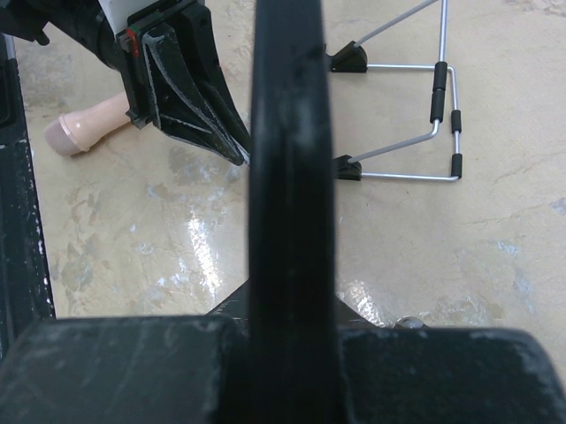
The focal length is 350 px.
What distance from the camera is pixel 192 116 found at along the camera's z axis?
286mm

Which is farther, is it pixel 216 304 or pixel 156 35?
pixel 216 304

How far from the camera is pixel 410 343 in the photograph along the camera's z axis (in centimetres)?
3.5

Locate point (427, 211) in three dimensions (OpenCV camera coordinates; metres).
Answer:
(0.141, -0.006, 0.355)

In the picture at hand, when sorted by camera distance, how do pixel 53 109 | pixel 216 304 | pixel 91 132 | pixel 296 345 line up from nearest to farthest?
pixel 296 345 → pixel 216 304 → pixel 91 132 → pixel 53 109

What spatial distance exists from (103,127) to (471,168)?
0.431 m

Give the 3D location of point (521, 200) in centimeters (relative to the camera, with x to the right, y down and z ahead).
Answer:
(23.2, -1.7, 34.5)

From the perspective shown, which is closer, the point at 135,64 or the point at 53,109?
the point at 135,64

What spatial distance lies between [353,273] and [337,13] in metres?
0.356

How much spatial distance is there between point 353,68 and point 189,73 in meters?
0.234

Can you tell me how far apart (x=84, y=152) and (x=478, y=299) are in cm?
48.8

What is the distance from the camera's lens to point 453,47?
16.66 inches

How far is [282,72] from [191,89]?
0.792ft

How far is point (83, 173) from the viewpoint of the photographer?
437 millimetres

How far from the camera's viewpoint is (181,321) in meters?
0.036

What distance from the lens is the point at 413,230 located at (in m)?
0.351

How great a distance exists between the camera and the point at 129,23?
0.783 feet

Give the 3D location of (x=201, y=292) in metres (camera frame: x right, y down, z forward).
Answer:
(-0.092, 0.078, 0.359)

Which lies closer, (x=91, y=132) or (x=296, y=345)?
(x=296, y=345)

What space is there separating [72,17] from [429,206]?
1.172 ft

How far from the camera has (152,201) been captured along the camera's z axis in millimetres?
407

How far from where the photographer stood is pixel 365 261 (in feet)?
1.136

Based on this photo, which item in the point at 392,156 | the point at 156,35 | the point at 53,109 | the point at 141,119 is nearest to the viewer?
the point at 156,35
